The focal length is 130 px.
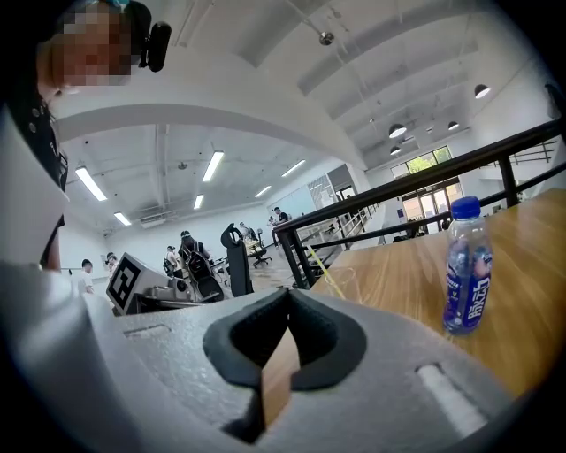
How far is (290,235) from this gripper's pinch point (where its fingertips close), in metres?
1.157

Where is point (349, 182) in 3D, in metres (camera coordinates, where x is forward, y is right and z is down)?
(5.053, 2.686, -1.668)

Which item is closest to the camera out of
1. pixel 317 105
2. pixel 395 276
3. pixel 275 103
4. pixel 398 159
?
pixel 395 276

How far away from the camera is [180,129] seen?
232.5 centimetres

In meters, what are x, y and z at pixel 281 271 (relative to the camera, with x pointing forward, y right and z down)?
(3.859, -0.076, 1.425)

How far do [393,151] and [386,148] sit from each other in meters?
0.334

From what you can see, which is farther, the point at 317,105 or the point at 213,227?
the point at 213,227

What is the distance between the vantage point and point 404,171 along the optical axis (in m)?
4.854

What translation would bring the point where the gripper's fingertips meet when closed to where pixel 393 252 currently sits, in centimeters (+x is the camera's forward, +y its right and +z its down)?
(39.7, 50.7, 8.0)

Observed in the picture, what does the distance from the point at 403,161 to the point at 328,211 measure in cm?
723.3

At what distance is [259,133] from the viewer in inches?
62.60

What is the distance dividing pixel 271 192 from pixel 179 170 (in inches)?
165.30

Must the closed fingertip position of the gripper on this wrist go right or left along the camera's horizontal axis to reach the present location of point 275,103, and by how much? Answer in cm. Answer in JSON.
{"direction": "left", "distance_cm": 12.9}

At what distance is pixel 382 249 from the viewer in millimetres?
591

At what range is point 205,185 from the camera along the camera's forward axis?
5.312 metres

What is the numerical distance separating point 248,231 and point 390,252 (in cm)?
555.3

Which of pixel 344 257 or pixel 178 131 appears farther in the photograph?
pixel 178 131

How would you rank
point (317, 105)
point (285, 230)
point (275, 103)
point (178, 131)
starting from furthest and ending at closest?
point (317, 105) → point (178, 131) → point (275, 103) → point (285, 230)

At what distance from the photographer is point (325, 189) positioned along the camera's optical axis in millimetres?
5430

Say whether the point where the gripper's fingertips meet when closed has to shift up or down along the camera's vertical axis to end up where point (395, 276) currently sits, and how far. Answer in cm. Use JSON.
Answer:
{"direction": "down", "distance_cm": 12.7}

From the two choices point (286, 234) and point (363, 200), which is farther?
point (286, 234)

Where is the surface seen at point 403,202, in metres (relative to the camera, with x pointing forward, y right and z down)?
(5.046, 5.631, -1.000)

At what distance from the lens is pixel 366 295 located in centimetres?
35.1

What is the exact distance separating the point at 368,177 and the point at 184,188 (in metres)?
8.499

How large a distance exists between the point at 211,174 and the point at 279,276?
3.500 metres

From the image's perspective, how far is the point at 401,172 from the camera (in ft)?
16.260

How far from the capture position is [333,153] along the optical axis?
307.0 cm
